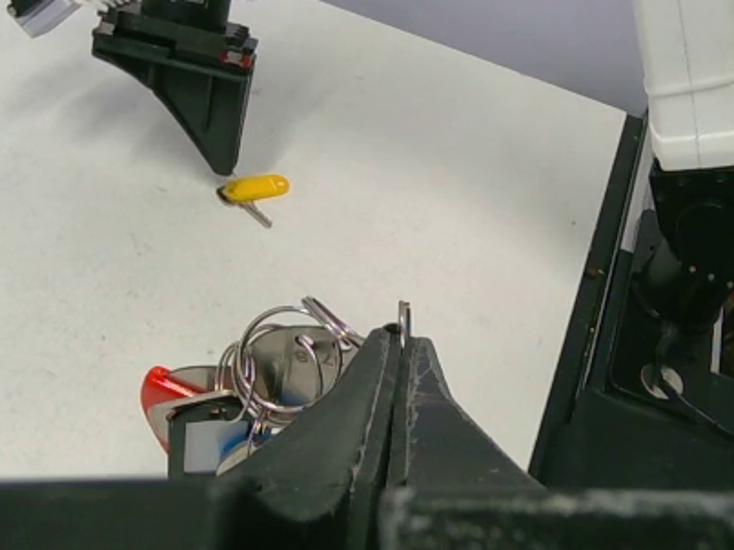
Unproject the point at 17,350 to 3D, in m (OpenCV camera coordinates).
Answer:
(-0.204, 0.044, 0.436)

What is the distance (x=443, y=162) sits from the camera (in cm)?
60.4

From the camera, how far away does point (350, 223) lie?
54.2 cm

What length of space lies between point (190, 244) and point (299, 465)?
44.2cm

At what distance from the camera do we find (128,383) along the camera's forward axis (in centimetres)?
43.0

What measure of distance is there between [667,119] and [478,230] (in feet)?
0.608

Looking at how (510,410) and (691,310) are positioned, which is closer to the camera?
(510,410)

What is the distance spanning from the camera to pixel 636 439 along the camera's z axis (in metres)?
0.446

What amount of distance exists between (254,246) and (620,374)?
26.8 centimetres

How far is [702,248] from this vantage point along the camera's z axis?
435 millimetres

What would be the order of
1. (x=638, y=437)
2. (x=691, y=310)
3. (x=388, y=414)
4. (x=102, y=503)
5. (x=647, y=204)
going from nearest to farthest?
(x=102, y=503), (x=388, y=414), (x=638, y=437), (x=691, y=310), (x=647, y=204)

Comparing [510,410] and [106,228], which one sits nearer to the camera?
[510,410]

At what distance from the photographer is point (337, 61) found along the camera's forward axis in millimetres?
685

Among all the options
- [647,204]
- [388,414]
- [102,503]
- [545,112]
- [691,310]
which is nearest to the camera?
[102,503]

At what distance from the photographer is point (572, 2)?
696 millimetres

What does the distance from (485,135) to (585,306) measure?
0.198 metres

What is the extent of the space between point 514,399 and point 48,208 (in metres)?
0.344

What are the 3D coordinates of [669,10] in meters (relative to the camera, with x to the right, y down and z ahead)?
(0.161, -0.142, 0.367)

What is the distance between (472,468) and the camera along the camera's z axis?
0.260 ft

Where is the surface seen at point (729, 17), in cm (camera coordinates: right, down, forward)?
(19.0, -13.6, 35.8)

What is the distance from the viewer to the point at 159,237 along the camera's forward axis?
50.7 centimetres

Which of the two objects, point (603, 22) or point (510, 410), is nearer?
point (510, 410)

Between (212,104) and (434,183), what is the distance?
188mm
